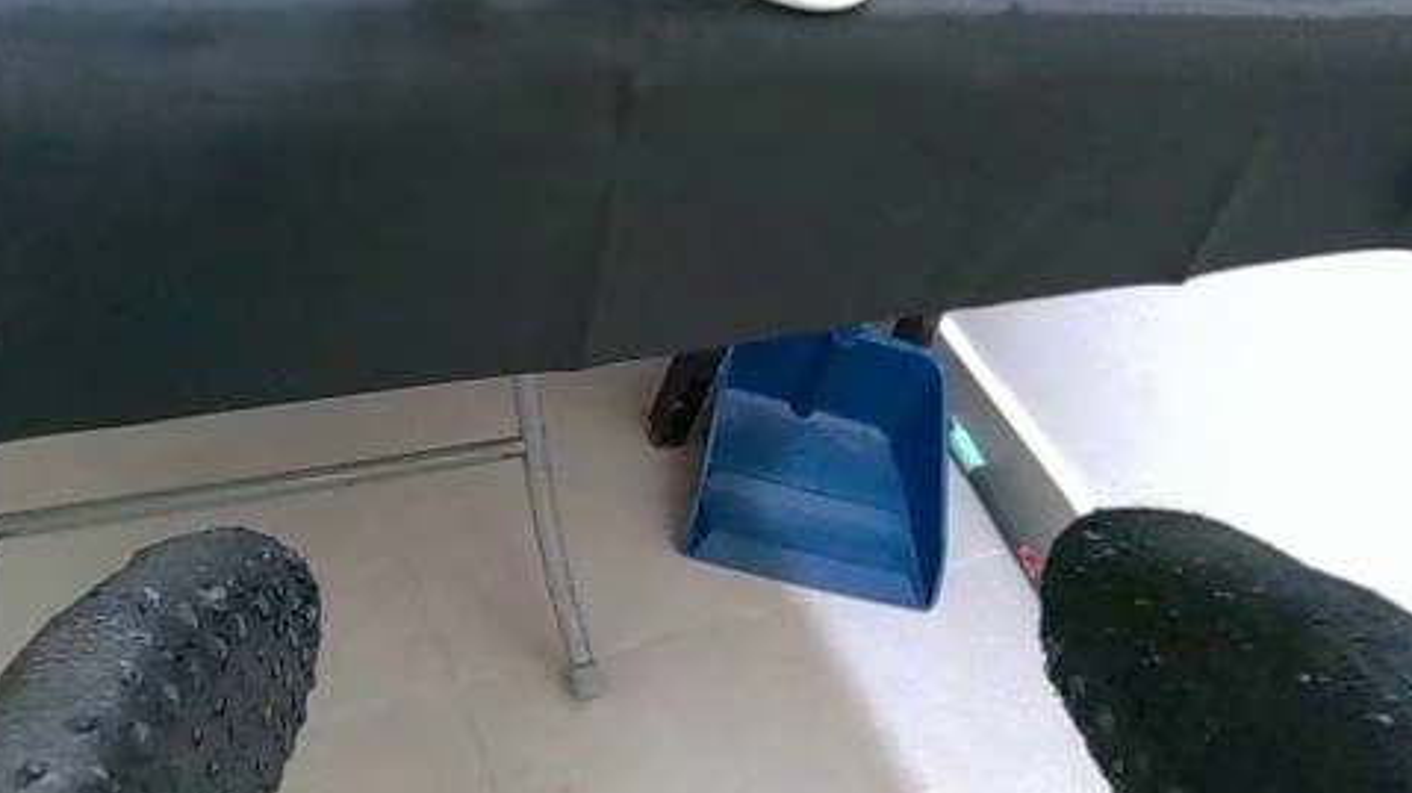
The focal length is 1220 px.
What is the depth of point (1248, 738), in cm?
7.6
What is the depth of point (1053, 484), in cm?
105.7
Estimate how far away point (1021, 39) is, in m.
0.36
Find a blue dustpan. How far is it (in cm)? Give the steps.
Pixel: (812, 479)
Endpoints: (704, 433), (947, 478)
Size in pixels = √((947 - 704)² + (478 - 433)²) = 247 px
True size ≈ 21.1 cm
Distance = focal length × true size / size in pixels = 1220 × 21.1 / 247 = 104.2 cm
